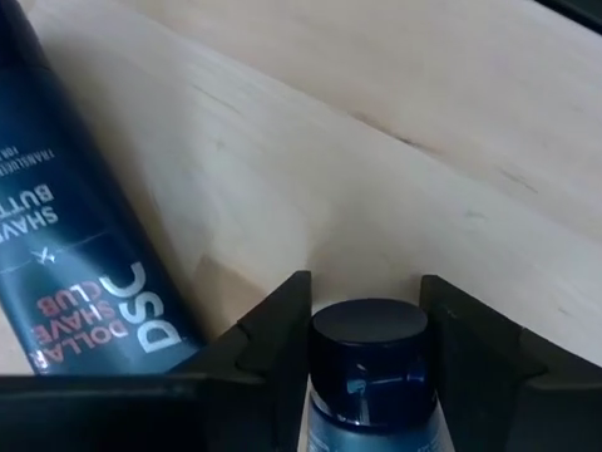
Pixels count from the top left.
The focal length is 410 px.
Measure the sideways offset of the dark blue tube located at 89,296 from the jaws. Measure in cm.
left: 6.7
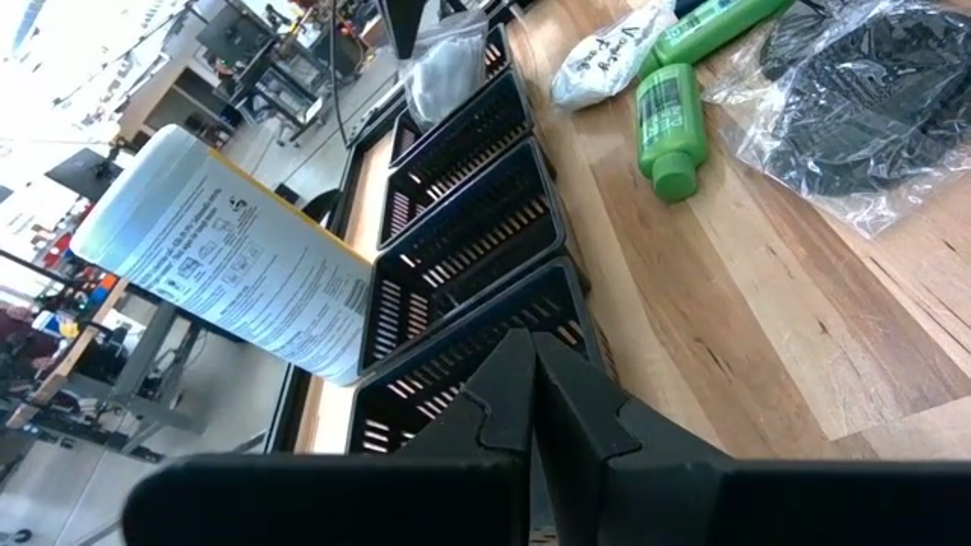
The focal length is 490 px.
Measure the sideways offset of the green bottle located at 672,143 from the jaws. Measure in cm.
right: 9.1
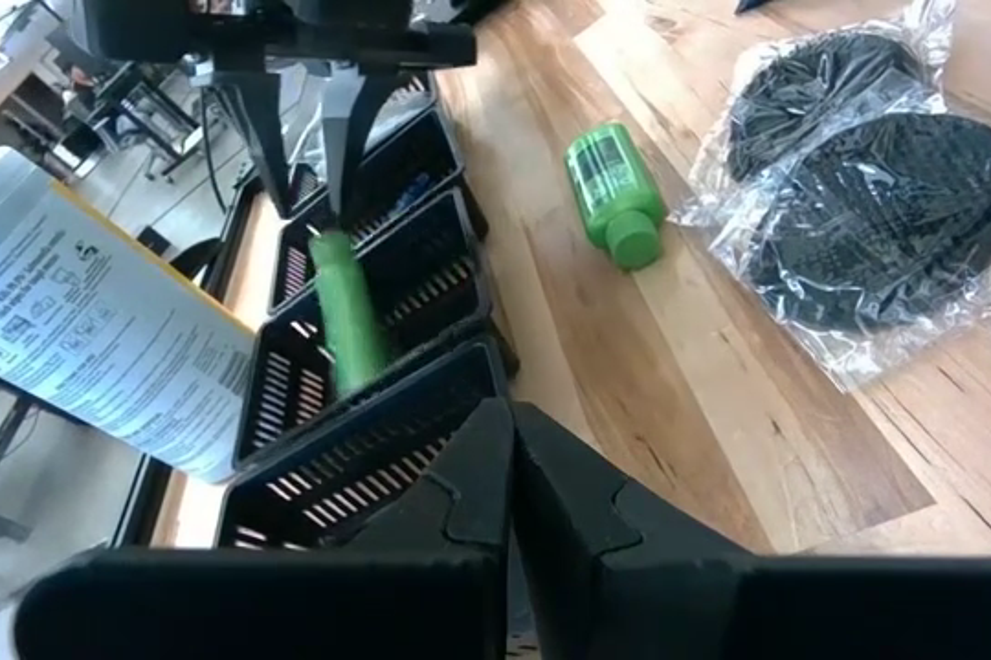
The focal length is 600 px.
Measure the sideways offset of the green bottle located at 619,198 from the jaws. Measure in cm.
right: 6.7
